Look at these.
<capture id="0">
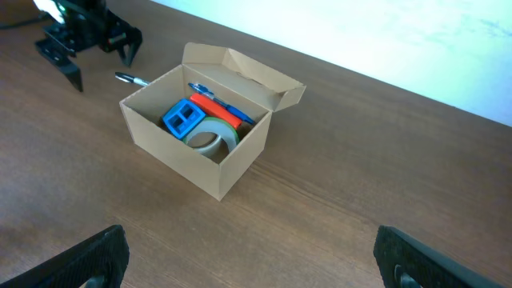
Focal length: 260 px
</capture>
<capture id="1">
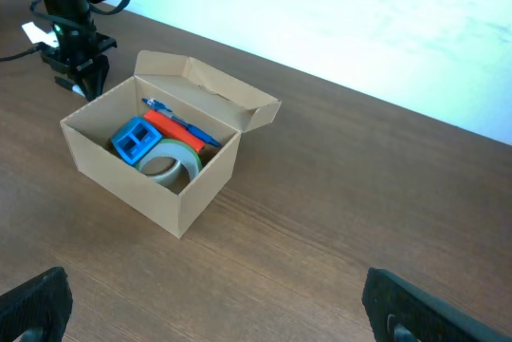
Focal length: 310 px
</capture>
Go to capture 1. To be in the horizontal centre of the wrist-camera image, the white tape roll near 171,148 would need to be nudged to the right.
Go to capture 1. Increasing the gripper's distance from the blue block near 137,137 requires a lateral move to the right.
